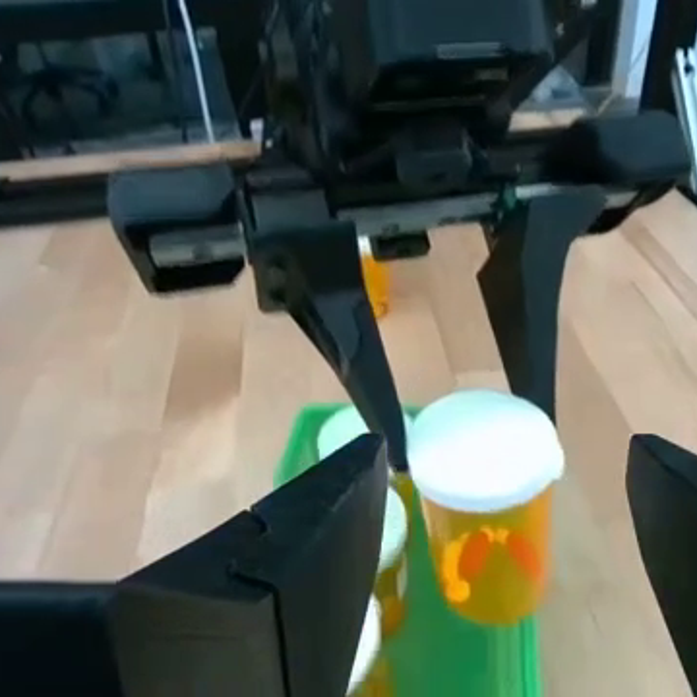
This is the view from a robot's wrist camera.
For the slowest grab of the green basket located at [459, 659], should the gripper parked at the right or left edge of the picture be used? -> left
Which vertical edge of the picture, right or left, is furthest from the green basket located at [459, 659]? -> left
